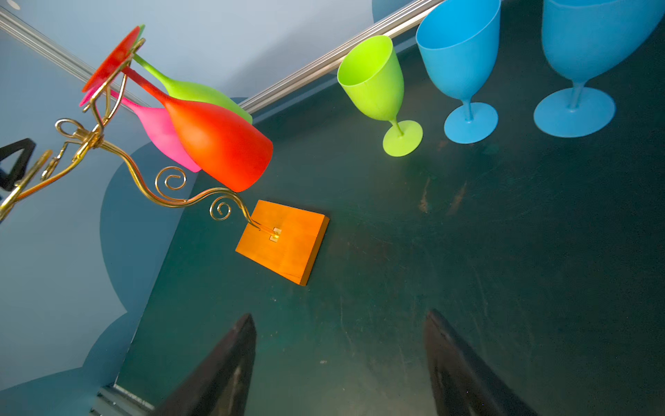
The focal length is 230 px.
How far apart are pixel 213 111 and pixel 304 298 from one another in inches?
11.95

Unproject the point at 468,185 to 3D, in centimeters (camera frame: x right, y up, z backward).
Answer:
(19.2, 0.6, -33.4)

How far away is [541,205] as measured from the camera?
27.9 centimetres

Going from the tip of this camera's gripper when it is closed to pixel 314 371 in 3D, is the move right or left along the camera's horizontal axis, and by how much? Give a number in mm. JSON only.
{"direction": "left", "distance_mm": 28}

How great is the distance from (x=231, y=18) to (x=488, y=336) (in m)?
0.711

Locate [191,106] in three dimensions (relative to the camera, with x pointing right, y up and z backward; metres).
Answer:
(-0.159, 0.087, -0.258)

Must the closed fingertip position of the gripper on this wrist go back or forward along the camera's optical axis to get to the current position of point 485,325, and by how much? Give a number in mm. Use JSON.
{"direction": "forward", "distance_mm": 167}

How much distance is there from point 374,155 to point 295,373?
0.365 m

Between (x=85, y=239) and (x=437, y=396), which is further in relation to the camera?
(x=85, y=239)

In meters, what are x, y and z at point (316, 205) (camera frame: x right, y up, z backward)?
(-0.037, -0.028, -0.478)

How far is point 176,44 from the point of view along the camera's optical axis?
23.32 inches

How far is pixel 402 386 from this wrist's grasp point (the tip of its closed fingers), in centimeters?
26.1

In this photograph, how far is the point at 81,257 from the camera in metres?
0.624

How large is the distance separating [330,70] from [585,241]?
0.524m

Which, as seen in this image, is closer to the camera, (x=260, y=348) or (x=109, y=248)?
(x=260, y=348)

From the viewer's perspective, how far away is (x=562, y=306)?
0.236 m

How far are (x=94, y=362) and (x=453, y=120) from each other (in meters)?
1.012

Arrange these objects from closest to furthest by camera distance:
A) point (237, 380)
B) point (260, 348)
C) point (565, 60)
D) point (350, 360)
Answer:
point (237, 380)
point (565, 60)
point (350, 360)
point (260, 348)

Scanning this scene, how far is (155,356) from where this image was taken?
551 mm

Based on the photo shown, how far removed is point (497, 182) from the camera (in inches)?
12.42

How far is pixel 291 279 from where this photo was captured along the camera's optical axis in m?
0.409

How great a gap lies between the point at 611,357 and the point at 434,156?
27.3 centimetres

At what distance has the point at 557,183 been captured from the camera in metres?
0.280

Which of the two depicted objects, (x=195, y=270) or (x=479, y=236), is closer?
(x=479, y=236)

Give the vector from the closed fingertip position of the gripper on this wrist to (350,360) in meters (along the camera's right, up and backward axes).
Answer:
(0.023, -0.167, -0.226)

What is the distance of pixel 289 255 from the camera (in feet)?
1.429

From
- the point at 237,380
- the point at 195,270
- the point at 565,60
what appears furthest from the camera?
the point at 195,270
